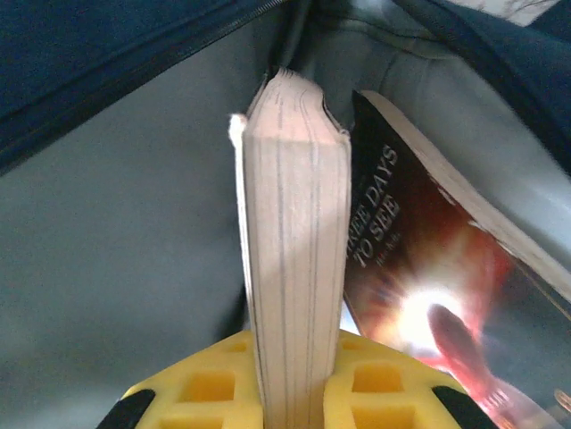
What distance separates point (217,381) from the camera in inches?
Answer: 2.7
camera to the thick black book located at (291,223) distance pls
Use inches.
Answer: 2.3
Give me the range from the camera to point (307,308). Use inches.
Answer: 2.4
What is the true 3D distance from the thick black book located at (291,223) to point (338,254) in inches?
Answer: 0.4
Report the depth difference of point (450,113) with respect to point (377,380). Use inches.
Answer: 4.6
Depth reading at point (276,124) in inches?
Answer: 2.2
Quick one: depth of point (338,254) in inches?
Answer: 2.4
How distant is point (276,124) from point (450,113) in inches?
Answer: 6.4
